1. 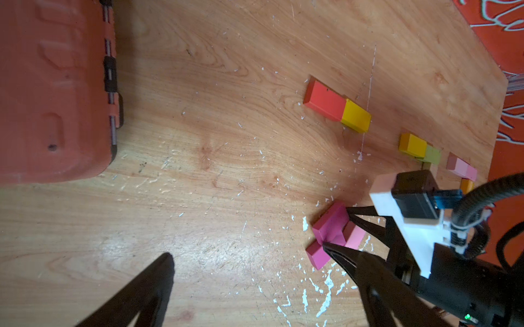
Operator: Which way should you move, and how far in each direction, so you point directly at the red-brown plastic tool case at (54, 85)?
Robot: 121 millimeters left / 76 millimeters up
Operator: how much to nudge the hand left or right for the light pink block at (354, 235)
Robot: 138 millimeters right
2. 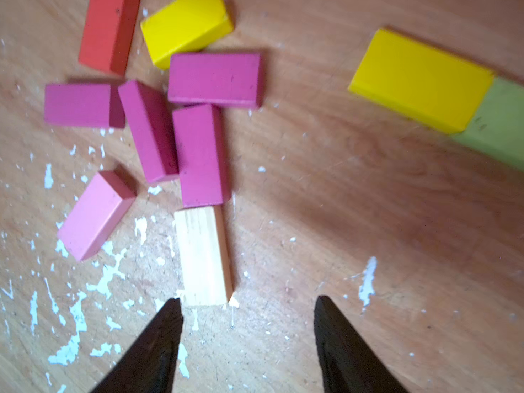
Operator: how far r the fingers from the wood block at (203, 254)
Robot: ~74 millimeters
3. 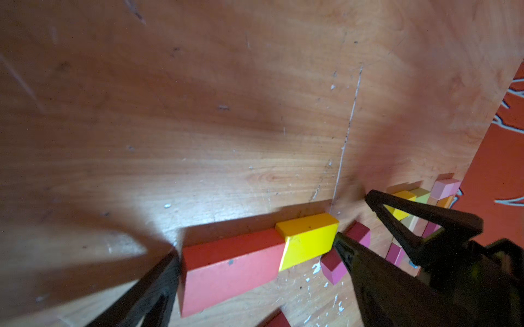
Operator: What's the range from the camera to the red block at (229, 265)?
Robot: ~97 millimeters
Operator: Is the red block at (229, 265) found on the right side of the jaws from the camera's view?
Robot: No
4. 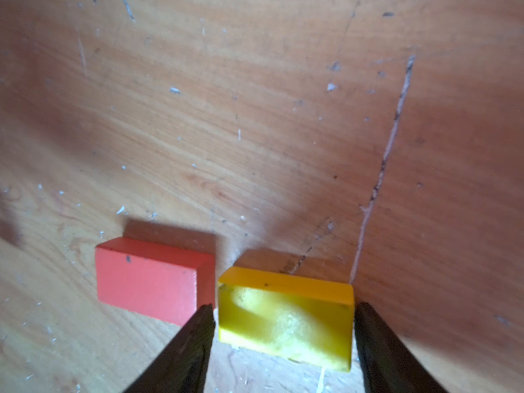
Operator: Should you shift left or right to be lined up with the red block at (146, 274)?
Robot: Left
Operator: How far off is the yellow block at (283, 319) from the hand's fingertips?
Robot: ~6 millimeters
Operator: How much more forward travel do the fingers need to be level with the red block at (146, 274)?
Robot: ~18 millimeters
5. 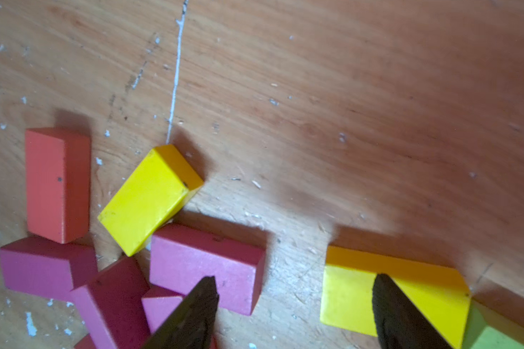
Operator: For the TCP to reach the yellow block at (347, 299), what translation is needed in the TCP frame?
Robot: 22 millimeters right / 18 millimeters down / 9 millimeters forward
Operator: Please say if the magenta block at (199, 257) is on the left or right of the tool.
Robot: Left
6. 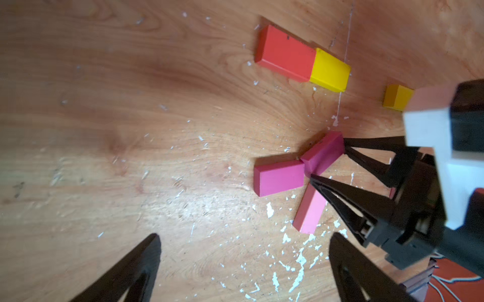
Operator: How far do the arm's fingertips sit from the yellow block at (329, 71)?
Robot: ~182 millimeters
